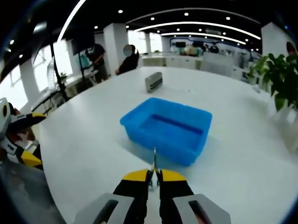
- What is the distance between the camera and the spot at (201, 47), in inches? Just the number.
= 153.3
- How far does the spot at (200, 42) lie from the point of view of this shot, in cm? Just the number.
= 381.1
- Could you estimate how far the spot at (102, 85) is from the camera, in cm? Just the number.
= 68.1
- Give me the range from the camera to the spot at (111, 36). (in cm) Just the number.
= 293.7
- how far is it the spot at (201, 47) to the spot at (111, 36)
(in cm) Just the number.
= 403.2
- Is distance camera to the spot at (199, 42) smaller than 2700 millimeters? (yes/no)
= no
